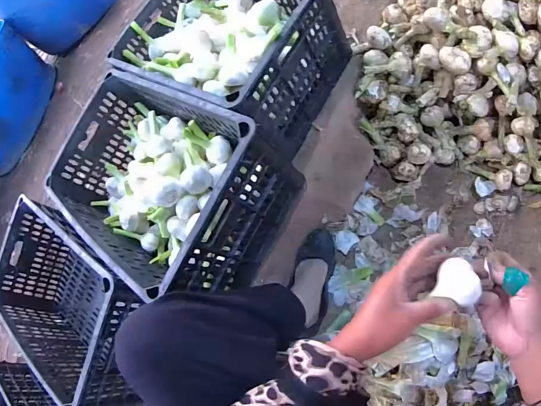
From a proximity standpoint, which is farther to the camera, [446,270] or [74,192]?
[74,192]

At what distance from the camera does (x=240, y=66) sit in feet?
1.90

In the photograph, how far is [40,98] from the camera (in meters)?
1.12

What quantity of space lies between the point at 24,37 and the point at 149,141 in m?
1.09

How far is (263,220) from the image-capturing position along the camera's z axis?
0.63m

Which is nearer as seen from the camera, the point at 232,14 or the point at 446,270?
the point at 446,270

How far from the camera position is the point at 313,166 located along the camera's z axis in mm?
716

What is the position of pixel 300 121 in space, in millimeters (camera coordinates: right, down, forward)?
(58, -159, 689)

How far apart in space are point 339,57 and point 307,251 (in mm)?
406

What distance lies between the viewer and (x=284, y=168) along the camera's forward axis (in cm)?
61.9

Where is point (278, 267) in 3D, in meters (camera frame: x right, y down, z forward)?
(0.015, 0.129, 0.714)

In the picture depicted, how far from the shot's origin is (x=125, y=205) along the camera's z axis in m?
0.68

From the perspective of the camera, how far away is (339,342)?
12.49 inches

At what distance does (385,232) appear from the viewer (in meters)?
0.71

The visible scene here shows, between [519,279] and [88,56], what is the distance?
147.9cm

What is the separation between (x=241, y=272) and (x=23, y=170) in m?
0.98

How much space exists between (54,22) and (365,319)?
1.58m

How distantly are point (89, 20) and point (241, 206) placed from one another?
1.31 metres

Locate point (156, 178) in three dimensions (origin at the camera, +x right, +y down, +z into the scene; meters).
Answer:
(-0.204, -0.040, 0.625)

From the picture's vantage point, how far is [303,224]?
73.5 centimetres
